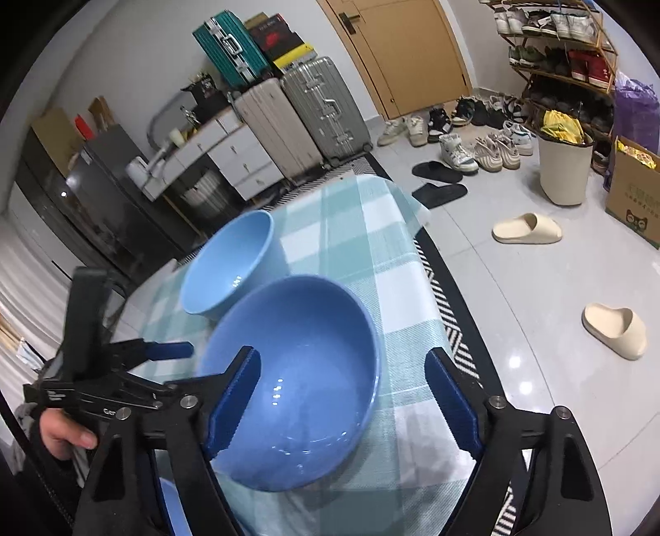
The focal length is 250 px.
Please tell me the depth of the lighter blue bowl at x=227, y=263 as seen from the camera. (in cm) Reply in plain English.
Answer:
From the lens, the lighter blue bowl at x=227, y=263 is about 35.7 cm away.
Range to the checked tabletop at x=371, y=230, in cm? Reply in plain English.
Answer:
The picture puts the checked tabletop at x=371, y=230 at a depth of 33.2 cm.
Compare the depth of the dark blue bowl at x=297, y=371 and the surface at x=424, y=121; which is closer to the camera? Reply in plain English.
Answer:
The nearer to the camera, of the dark blue bowl at x=297, y=371 and the surface at x=424, y=121, is the dark blue bowl at x=297, y=371.
